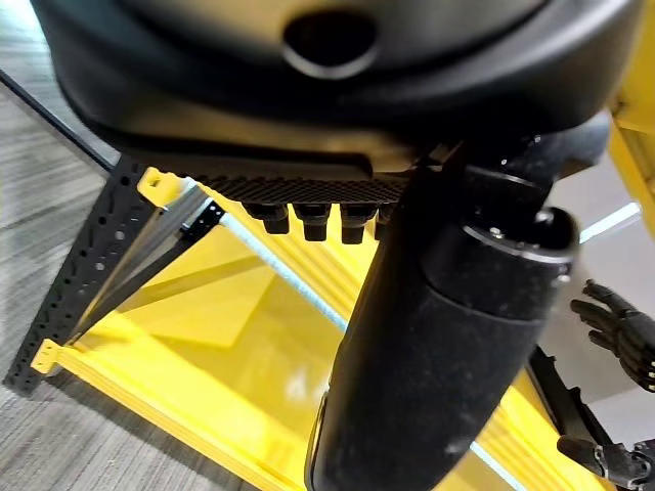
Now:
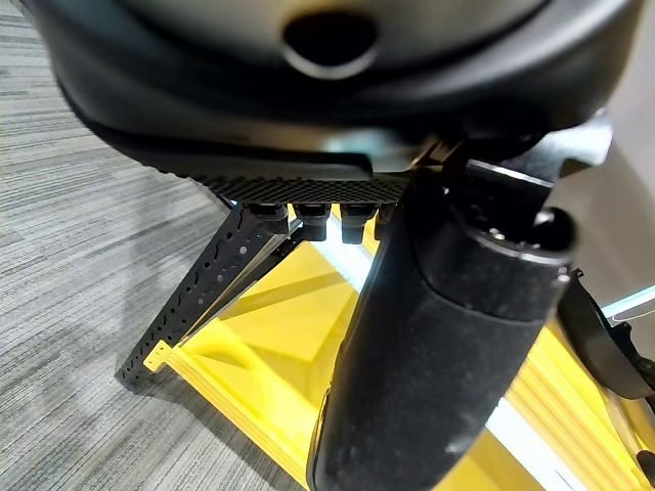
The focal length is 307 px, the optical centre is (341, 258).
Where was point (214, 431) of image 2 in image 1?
[129, 429]
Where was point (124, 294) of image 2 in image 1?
[5, 291]
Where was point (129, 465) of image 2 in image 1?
[31, 475]
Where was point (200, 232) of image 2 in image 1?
hidden
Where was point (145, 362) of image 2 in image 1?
[33, 364]
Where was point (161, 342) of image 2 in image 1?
[46, 340]
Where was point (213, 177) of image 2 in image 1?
on the gripper
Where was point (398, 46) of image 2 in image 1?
on the gripper
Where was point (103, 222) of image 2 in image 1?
out of view
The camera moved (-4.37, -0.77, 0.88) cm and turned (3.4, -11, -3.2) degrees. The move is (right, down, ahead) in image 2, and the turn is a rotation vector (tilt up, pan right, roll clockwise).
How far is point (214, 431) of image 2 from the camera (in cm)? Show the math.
Match in image 1: (129, 429)
Lens distortion: small
Without the rotation = (129, 429) rotated by (-3.4, 11, 3.2) degrees = (193, 424)
Shift in x = 193 - 214 = -21 px
Pixels from centre = 193 - 341 = -148 px
Depth = (focal length * move right - pixels from centre * move ahead) / shift = (307 * (-4.37) - (-148) * 0.88) / (-21) = (-1341.59 - (-130.24)) / (-21) = -1211.35 / (-21) = 57.7 cm
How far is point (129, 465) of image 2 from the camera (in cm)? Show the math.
Match in image 1: (31, 475)
Lens distortion: too large to triangulate
Depth ~ 48.6 cm
